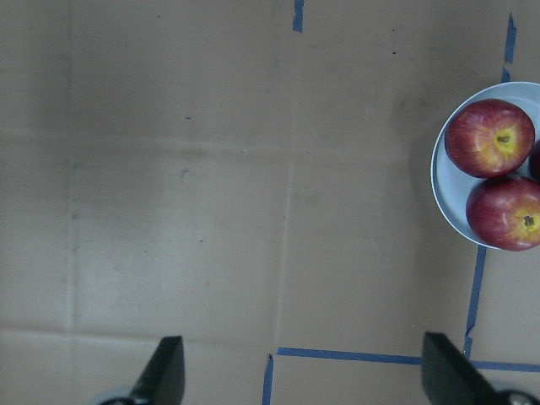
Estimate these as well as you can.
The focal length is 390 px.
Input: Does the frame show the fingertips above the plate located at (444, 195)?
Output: No.
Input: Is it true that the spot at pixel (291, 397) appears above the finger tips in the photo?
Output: No.
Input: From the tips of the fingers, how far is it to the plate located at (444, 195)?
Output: About 0.339 m.
